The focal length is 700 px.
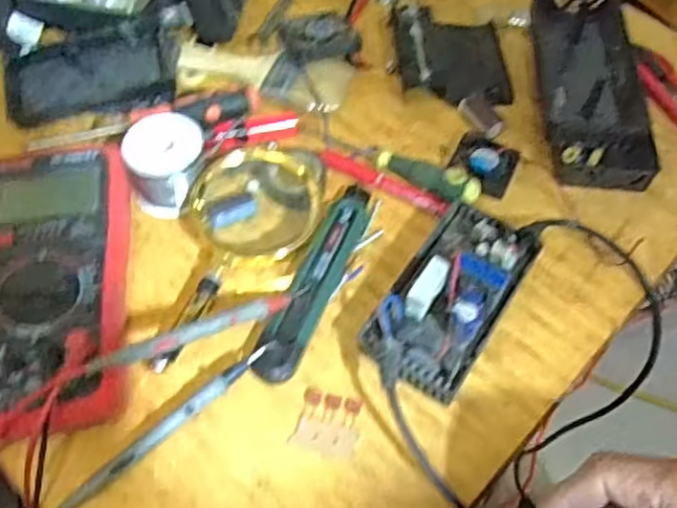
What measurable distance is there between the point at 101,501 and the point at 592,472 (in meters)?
0.269

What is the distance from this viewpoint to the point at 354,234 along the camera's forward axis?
51.2cm

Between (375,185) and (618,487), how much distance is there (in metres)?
0.283

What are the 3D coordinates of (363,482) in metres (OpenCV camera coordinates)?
(0.017, 0.130, 0.421)

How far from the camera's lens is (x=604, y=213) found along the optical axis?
525 mm

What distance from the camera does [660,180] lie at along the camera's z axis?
544mm

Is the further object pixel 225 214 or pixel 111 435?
pixel 225 214

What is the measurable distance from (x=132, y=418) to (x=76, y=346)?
67mm

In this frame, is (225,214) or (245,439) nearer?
(245,439)

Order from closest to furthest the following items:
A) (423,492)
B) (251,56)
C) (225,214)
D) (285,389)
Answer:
(423,492) < (285,389) < (225,214) < (251,56)

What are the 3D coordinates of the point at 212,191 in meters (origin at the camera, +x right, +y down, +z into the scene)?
(-0.093, -0.049, 0.545)

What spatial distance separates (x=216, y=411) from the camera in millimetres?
449

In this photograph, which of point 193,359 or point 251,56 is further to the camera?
point 251,56

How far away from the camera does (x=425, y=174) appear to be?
531 mm

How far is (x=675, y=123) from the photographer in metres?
0.573

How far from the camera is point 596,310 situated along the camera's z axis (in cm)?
48.0

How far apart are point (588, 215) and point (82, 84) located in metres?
0.413

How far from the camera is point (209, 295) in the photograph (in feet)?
1.559

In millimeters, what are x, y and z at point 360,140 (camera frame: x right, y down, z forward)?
(19, -94, 569)

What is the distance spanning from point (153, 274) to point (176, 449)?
12.6cm

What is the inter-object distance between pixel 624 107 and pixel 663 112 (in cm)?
5.1

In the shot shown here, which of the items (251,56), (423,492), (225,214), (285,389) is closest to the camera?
(423,492)

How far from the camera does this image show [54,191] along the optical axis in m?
0.478
